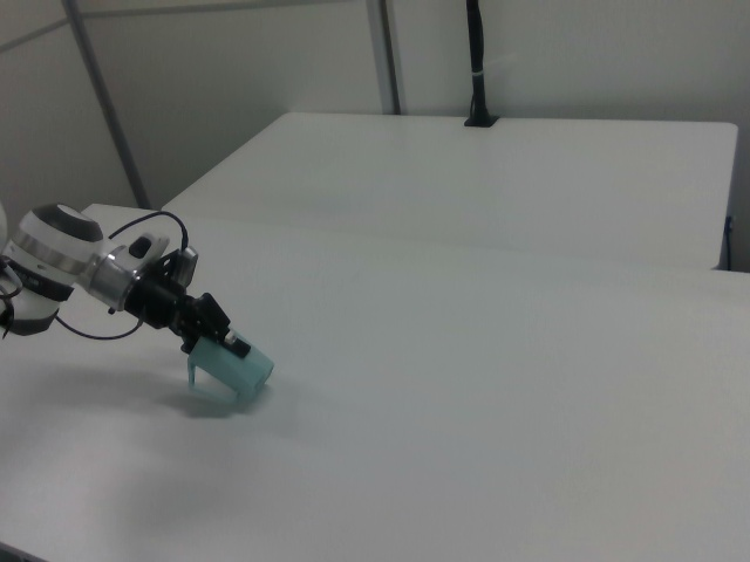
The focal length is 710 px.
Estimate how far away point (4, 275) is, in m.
0.915
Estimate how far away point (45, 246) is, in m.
0.916
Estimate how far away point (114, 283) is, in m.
1.006
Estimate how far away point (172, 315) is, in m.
1.039
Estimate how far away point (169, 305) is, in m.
1.022
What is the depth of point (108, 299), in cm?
101.7
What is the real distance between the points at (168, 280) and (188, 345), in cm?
10.7
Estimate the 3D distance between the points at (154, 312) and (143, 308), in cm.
1.7
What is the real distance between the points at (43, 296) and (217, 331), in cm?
23.1
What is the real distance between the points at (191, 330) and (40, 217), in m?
0.257
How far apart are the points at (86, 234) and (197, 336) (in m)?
0.212
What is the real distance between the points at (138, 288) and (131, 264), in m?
0.036
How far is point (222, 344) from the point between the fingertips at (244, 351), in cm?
3.4
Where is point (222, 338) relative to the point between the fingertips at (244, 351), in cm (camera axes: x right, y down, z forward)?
-3.0, -2.0, -1.2
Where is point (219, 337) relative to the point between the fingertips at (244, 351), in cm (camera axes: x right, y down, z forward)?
-3.3, -2.2, -1.6
